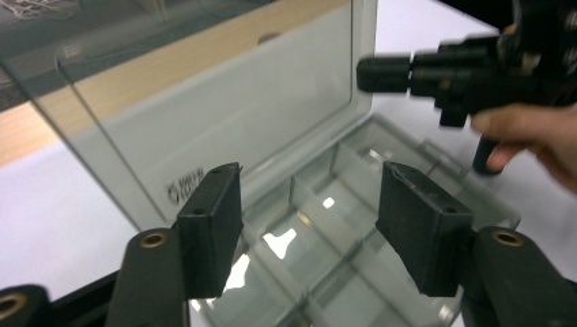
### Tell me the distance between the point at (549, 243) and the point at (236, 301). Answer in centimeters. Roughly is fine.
25

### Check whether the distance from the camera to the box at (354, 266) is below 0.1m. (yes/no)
no

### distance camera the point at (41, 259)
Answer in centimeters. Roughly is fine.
21

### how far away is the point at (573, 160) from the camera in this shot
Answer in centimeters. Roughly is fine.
17

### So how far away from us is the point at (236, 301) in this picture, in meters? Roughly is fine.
0.20

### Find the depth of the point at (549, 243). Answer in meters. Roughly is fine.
0.24

